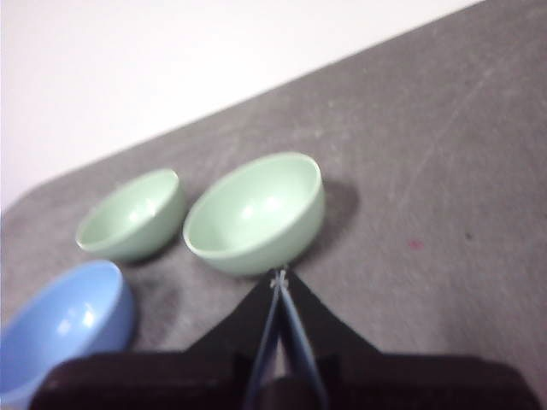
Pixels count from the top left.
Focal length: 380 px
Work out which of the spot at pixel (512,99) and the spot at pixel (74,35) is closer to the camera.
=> The nearer one is the spot at pixel (512,99).
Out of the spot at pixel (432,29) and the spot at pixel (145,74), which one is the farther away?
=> I think the spot at pixel (145,74).
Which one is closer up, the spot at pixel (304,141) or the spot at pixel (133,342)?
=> The spot at pixel (133,342), by the look of it.
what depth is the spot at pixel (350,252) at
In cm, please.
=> That's 32.3 cm.
